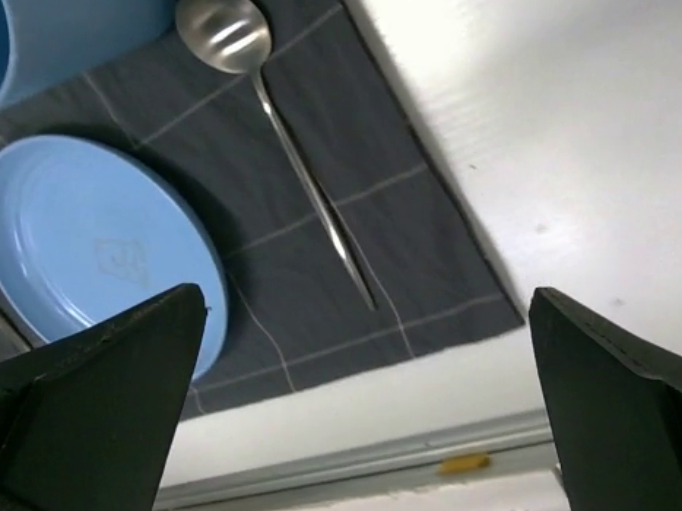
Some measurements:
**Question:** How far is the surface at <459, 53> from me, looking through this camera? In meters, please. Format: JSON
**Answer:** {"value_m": 0.276}

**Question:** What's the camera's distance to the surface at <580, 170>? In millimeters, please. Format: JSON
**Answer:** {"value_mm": 283}

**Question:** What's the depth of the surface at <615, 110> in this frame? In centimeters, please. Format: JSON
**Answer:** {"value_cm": 26.3}

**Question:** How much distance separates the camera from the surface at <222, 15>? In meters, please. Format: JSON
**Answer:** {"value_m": 0.301}

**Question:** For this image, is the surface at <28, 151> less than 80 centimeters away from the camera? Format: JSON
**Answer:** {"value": true}

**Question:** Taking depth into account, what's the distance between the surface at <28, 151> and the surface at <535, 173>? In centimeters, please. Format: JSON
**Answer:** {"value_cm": 32.5}

